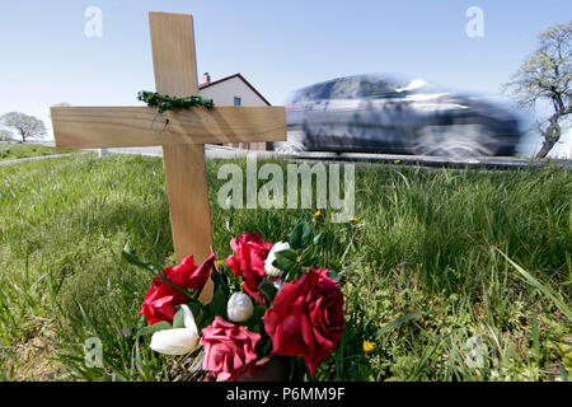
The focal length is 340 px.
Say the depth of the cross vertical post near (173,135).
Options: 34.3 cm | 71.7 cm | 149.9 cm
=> 71.7 cm
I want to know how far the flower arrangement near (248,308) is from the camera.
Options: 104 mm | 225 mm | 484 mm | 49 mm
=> 484 mm
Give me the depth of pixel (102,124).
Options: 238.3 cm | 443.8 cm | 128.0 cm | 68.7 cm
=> 68.7 cm
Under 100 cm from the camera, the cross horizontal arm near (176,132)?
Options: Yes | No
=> Yes
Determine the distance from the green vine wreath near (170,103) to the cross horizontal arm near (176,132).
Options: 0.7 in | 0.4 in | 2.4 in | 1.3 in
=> 2.4 in
